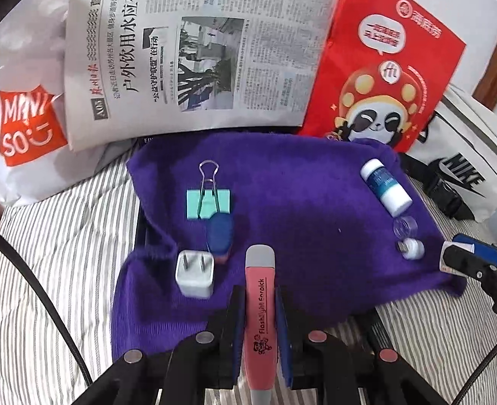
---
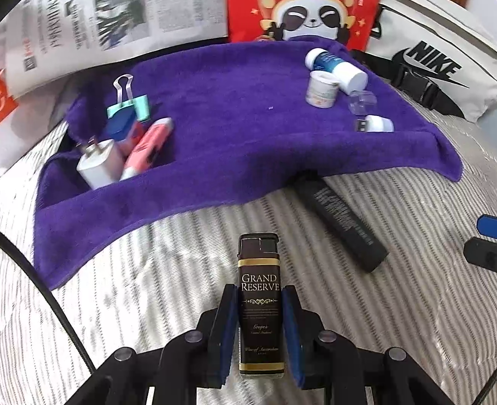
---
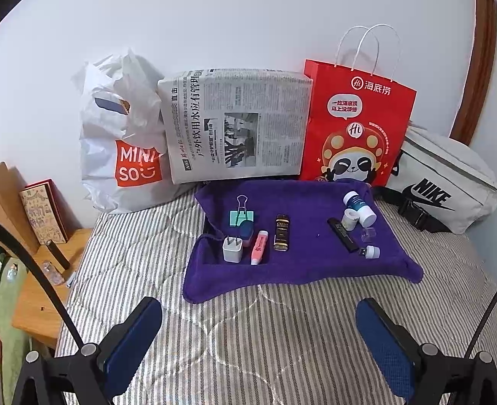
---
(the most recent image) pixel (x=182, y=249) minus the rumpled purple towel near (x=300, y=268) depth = 2.7 inches
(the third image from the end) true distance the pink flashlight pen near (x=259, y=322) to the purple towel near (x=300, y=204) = 6.6 inches
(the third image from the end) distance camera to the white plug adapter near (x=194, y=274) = 6.2 inches
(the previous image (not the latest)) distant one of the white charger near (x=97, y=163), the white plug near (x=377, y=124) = The white plug
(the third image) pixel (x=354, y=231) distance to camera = 16.0 inches
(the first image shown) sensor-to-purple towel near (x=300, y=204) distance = 9.9 inches
